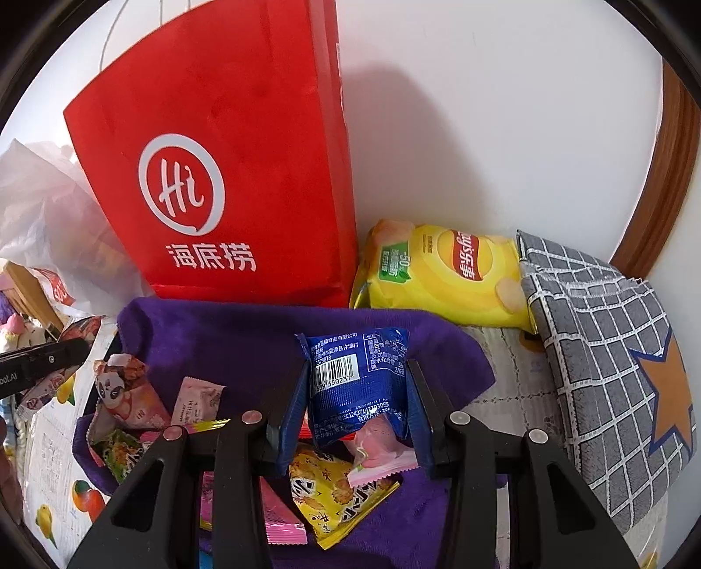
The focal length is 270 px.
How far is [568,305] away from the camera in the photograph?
0.192 metres

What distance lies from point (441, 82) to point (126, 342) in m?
0.418

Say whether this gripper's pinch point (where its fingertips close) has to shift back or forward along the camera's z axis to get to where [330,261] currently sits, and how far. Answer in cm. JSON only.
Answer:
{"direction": "forward", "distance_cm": 5.9}

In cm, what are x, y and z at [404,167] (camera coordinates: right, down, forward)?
(5.0, -13.5, 25.4)

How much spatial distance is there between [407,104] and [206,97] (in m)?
0.182

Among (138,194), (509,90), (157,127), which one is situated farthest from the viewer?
(509,90)

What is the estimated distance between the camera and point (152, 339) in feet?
0.794

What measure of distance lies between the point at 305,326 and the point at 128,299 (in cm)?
23.7

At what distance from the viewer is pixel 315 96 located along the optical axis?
0.337 ft

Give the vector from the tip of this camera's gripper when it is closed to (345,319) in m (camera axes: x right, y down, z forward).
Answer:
(-0.010, -0.019, 0.092)

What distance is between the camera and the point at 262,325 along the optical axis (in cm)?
23.5

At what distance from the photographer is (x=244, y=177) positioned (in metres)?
0.141

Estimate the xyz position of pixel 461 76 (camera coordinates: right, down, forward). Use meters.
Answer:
(0.098, -0.207, 0.175)

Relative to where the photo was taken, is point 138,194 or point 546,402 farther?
point 546,402

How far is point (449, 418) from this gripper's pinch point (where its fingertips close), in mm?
61

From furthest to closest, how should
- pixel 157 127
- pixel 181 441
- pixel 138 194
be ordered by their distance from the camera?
pixel 138 194 > pixel 157 127 > pixel 181 441

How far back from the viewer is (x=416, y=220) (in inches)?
11.74

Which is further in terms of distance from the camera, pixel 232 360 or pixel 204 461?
pixel 232 360

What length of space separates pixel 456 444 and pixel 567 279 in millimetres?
285

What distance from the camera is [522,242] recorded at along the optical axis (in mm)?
276

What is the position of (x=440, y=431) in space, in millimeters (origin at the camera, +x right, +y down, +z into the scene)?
(25, 40, 71)

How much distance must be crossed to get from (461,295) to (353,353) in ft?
0.502

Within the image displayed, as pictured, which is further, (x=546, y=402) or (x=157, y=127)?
(x=546, y=402)

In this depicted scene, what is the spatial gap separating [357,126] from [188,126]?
0.164 meters

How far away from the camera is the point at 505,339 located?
233 mm

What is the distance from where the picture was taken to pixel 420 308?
22.6cm

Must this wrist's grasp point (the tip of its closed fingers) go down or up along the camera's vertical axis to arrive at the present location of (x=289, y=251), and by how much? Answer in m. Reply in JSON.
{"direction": "up", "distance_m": 0.069}
